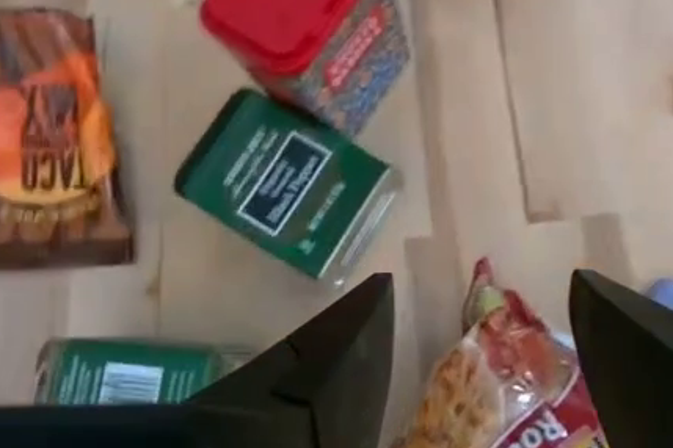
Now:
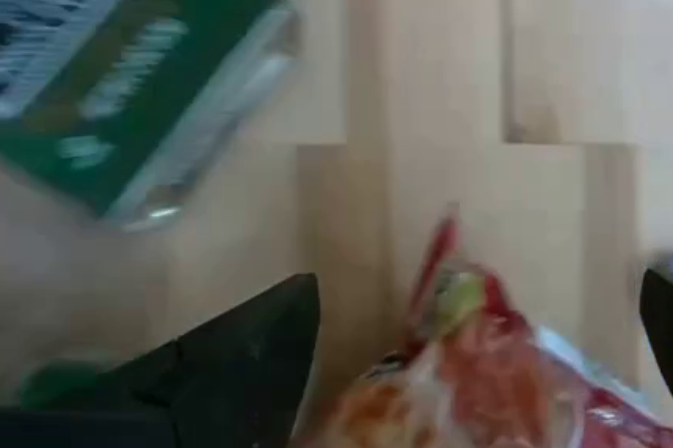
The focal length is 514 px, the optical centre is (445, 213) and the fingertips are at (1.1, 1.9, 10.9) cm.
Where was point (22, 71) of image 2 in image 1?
[284, 215]
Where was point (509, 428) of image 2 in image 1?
[521, 372]
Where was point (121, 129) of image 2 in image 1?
[319, 234]
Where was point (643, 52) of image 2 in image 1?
[612, 155]
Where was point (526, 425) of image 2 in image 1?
[533, 371]
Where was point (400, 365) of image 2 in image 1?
[460, 339]
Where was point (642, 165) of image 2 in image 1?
[625, 225]
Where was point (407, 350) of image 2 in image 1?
[463, 332]
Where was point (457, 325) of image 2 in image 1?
[487, 315]
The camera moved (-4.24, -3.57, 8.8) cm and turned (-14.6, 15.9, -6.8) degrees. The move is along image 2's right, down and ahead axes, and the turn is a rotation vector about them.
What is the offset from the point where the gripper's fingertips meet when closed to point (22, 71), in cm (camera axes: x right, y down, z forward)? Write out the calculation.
Match in image 1: (284, 215)
Lens distortion: small
With the camera's turn undone = (284, 215) rotated by (14.6, -15.9, 6.8) degrees = (106, 38)
Shift in x = 106 - 22 = 84 px
Pixels from centre = 106 - 445 = -339 px
Depth = (focal length * move right - pixels from centre * move ahead) / shift = (514 * (-4.24) - (-339) * 8.8) / 84 = (-2179.36 - (-2983.2)) / 84 = 803.84 / 84 = 9.6 cm
Right of the camera: about -8.1 cm
Down from the camera: about -2.7 cm
Offset = (right, down, depth) - fingertips = (-8.1, -2.7, 9.6) - (1.1, 1.9, 10.9) = (-9.2, -4.6, -1.3) cm
If I closed now, would that point be between the fingertips? no
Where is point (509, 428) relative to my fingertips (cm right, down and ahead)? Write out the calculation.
Match in image 1: (521, 372)
Lens distortion: small
With the camera's turn undone = (521, 372) rotated by (14.6, -15.9, 6.8) degrees = (366, 235)
Shift in y = 235 - 428 = -193 px
Pixels from centre = 235 - 213 = 22 px
Depth = (focal length * move down - pixels from centre * move ahead) / shift = (514 * (-3.57) - 22 * 8.8) / (-193) = (-1834.98 - 193.6) / (-193) = -2028.58 / (-193) = 10.5 cm
Right of the camera = (x - centre x) * depth / focal length = (509 - 445) * 10.5 / 514 = 1.3 cm
Down from the camera = (y - centre y) * depth / focal length = (428 - 213) * 10.5 / 514 = 4.4 cm
Offset = (right, down, depth) - fingertips = (1.3, 4.4, 10.5) - (1.1, 1.9, 10.9) = (0.2, 2.5, -0.4) cm
If I closed now, would that point be between the fingertips? no
